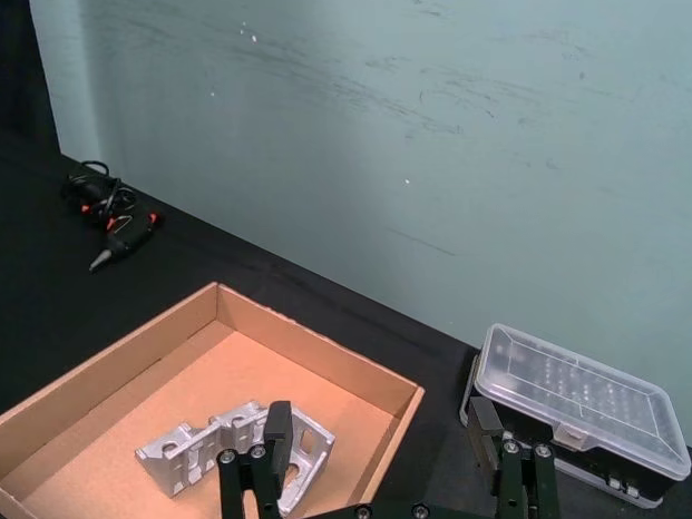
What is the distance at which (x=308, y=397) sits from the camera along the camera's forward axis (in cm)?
34.7

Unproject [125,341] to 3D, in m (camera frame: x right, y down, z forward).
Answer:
(-0.156, 0.058, 0.308)

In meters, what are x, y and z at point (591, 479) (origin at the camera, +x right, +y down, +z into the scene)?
(0.186, 0.167, 0.330)

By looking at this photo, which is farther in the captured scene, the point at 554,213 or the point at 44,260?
the point at 554,213

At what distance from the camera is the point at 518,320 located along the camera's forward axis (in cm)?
69.7

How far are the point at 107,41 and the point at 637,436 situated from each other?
105.0 cm

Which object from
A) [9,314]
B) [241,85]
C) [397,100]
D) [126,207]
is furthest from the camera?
[241,85]

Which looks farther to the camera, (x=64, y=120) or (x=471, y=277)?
(x=64, y=120)

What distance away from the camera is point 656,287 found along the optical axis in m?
0.582

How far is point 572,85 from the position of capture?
0.536 m

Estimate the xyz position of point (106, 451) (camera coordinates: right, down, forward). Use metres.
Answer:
(-0.153, 0.122, 0.277)

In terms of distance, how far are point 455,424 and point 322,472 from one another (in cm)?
12.1

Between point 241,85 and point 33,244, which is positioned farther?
point 241,85

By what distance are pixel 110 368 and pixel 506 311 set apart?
57.9 cm

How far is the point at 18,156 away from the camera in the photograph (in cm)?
58.1

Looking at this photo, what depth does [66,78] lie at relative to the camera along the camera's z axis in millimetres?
973

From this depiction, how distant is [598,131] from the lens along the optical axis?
54.2 cm

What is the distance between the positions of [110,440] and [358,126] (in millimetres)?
550

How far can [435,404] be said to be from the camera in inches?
14.55

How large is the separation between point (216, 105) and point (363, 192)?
1.069 feet

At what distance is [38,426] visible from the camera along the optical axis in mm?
263

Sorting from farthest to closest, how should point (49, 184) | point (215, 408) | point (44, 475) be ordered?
1. point (49, 184)
2. point (215, 408)
3. point (44, 475)

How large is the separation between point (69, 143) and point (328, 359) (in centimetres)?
103.3
